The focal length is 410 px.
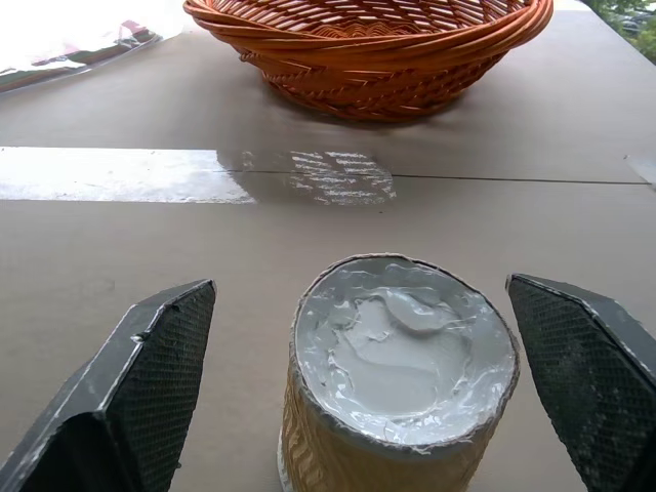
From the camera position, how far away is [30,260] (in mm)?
208

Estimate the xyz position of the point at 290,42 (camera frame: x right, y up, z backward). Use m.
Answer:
(-0.020, 0.121, -0.240)

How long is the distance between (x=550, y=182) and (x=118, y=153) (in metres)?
0.29

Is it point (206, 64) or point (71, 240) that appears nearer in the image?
point (71, 240)

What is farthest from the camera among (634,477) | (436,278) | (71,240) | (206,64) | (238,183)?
(206,64)

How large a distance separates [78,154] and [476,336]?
289 millimetres

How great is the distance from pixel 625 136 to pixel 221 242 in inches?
11.92

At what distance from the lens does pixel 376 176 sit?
0.857 ft

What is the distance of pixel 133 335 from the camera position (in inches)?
2.69

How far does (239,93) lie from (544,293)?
31.3 cm

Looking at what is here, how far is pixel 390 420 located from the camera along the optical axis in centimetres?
8.3

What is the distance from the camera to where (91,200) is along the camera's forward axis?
0.24 m

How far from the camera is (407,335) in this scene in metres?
0.10

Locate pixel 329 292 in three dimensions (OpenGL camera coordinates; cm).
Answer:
(0.1, -1.2, -10.6)

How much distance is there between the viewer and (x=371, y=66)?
9.58 inches

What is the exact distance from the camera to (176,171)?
265 mm

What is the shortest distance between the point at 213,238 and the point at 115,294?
2.23 inches

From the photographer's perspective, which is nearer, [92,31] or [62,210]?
[62,210]

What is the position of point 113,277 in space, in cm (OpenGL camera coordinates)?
(-10.6, -1.6, -20.1)

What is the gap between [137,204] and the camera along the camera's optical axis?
0.794ft

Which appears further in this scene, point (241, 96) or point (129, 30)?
point (129, 30)

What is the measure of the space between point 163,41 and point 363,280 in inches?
16.64

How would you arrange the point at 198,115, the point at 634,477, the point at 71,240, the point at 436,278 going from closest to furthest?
the point at 634,477 → the point at 436,278 → the point at 71,240 → the point at 198,115
